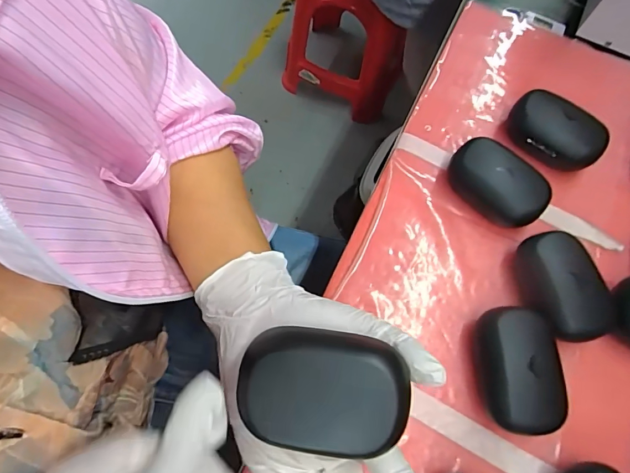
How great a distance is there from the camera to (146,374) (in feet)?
0.881

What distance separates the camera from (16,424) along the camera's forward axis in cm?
17.3

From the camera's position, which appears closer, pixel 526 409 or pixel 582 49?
pixel 526 409

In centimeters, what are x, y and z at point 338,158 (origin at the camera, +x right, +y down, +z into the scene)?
(7.9, -26.2, 132.4)

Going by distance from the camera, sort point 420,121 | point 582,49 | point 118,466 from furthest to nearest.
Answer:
point 582,49 > point 420,121 > point 118,466

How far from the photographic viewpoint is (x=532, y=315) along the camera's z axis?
0.285 m

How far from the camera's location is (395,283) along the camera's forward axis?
12.85 inches

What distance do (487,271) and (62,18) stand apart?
325 mm

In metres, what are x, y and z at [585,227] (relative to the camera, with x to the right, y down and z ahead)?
(0.240, -0.008, 0.350)

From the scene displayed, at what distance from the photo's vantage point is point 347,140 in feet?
4.380

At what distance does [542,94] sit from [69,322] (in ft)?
1.338

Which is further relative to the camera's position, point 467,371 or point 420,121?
point 420,121

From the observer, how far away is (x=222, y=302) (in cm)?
24.4

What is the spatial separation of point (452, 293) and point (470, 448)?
11.3 cm

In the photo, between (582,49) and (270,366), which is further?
(582,49)

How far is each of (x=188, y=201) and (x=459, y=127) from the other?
0.272 m

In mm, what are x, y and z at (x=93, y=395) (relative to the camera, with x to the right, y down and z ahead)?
(-108, 77, 192)

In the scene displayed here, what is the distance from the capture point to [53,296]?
171 millimetres

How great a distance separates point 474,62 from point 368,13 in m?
0.732

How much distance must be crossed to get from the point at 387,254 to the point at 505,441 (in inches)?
6.34

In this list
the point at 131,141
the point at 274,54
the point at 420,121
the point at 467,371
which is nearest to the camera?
the point at 131,141

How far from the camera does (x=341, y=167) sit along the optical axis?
1.313m

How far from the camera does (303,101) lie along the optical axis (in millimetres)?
1362
